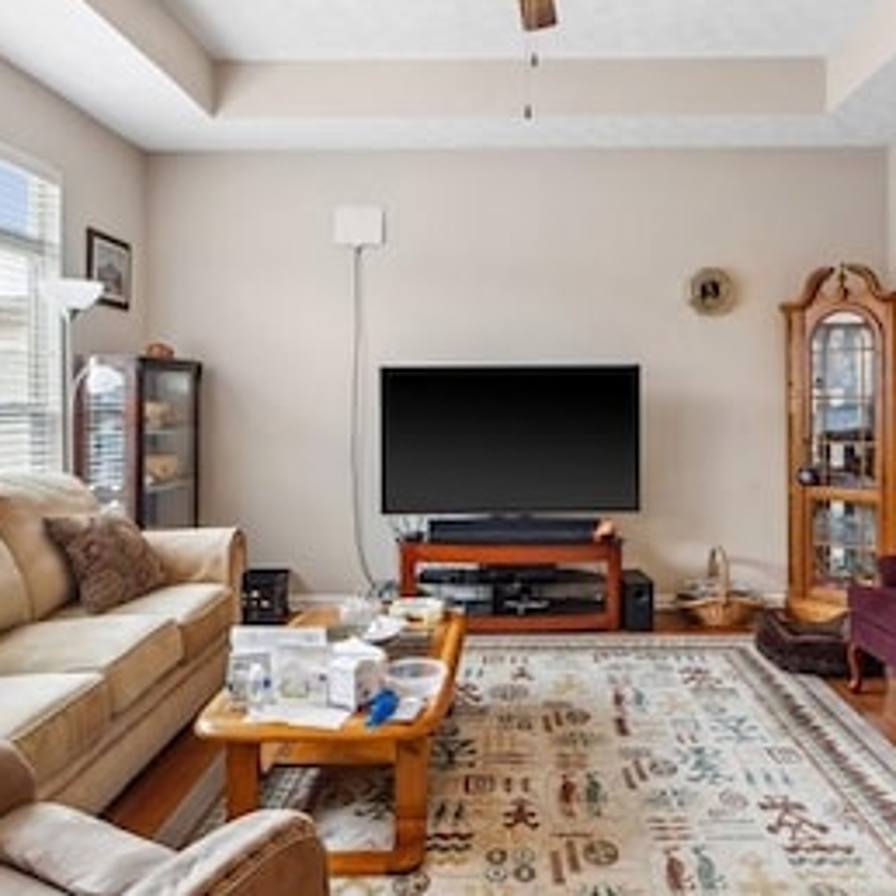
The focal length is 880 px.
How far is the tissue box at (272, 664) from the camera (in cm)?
229.5
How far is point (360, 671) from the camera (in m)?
2.293
